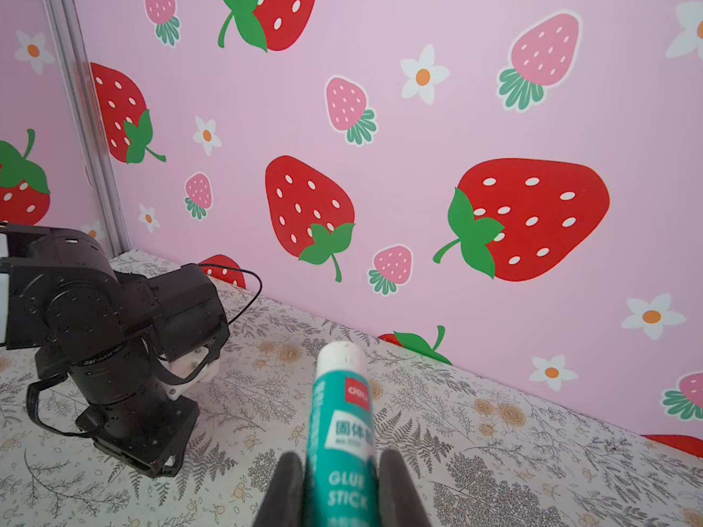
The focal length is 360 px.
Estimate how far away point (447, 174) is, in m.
0.49
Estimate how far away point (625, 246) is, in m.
0.44
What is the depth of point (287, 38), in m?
0.50
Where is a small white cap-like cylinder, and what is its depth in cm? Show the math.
Pixel: (342, 355)
Endpoints: (317, 359), (366, 359)
Size in the image = 366 - 317 = 49 px
True size ~ 1.5 cm
Distance from the camera = focal length * true size / size in the image = 360 * 1.5 / 49 = 11.0 cm
